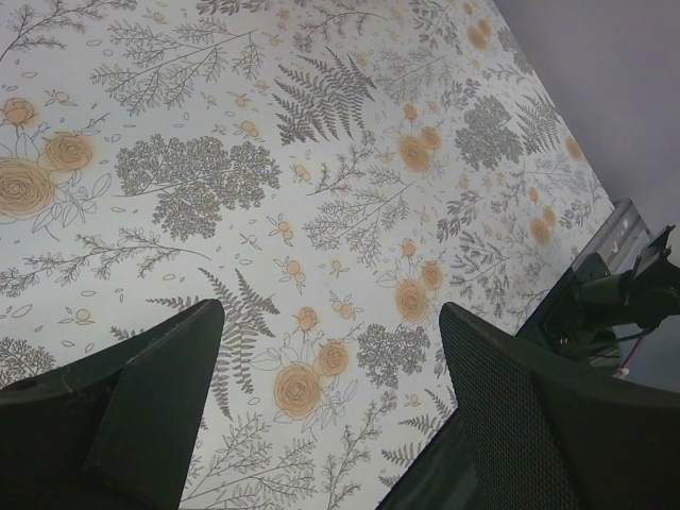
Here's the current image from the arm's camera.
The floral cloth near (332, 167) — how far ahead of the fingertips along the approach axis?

~0.244 m

